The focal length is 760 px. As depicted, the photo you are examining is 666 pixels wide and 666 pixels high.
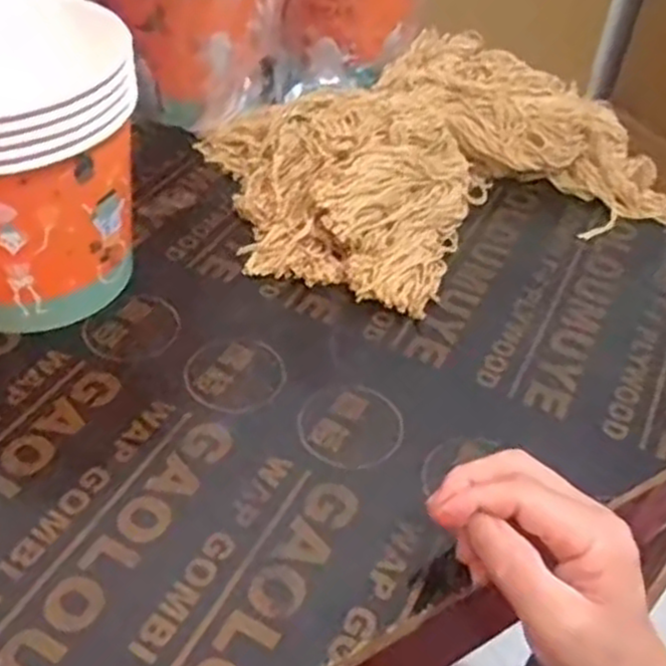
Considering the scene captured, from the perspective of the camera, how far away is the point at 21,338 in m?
0.500

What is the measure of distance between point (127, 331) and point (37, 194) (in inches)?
4.74

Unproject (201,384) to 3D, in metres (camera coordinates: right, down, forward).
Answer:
(-0.083, 0.032, 0.481)

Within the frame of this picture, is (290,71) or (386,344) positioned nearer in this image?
(386,344)

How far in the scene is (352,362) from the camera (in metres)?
0.498

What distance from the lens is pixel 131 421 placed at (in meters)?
0.457

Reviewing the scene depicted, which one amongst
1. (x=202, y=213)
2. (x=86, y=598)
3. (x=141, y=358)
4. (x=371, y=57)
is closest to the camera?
(x=86, y=598)

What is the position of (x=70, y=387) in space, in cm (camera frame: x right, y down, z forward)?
(-16.3, 3.4, 47.4)

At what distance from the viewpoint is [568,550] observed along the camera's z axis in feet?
1.121

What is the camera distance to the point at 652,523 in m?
0.592

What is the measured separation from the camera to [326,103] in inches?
25.36

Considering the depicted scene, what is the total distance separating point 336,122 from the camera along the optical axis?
0.600 metres

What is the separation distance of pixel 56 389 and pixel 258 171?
0.241m

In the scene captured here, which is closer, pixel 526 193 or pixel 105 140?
pixel 105 140

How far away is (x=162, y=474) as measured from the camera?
1.412 feet

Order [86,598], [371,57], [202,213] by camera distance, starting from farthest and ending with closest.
[371,57] → [202,213] → [86,598]

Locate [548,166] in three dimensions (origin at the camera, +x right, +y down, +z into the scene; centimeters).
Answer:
(18.1, -14.0, 64.0)

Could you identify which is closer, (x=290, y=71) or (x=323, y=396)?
(x=323, y=396)

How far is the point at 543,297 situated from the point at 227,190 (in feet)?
0.878

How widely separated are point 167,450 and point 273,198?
22.3cm

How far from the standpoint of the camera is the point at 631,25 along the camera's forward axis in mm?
1427

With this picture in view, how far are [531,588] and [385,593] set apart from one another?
3.15 inches

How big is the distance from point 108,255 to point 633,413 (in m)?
0.349
